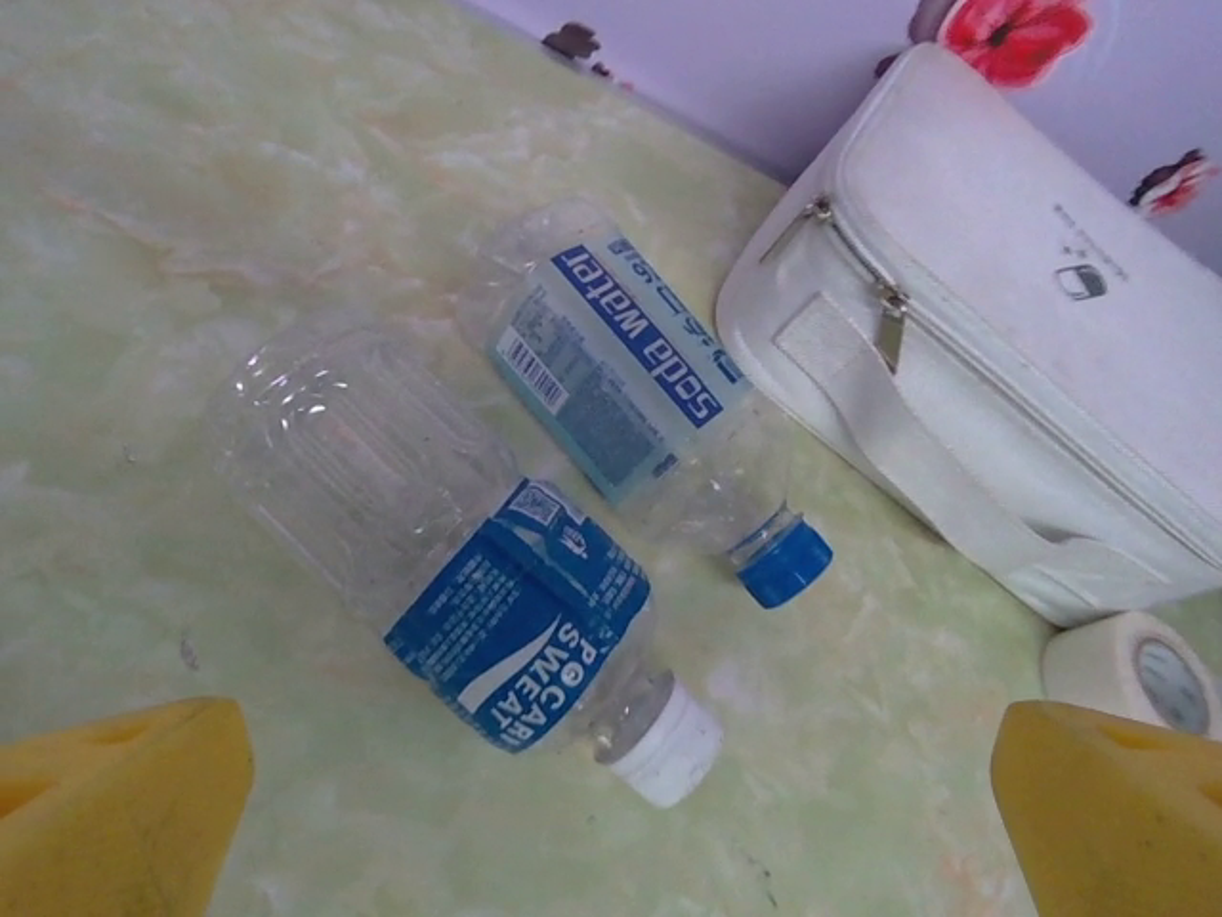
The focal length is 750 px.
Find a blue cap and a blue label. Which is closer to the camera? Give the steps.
Blue cap: at (795, 562), depth ≈ 25.4 cm
Blue label: at (527, 610), depth ≈ 18.2 cm
Compare the depths: 18.2 < 25.4
Closer to the camera: blue label
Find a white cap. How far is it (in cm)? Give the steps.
Pixel: (673, 755)
Edge pixels: (640, 792), (703, 710)
Size in the image = √((703 − 640)² + (792 − 710)²) = 103 px
True size ≈ 2.7 cm
Depth = focal length × true size ÷ size in the image = 750 × 2.7 ÷ 103 = 19.7 cm
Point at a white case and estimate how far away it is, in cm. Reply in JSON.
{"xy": [1045, 415], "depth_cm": 28.2}
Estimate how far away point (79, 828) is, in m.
0.064
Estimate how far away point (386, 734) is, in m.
0.212
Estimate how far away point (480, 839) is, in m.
0.210
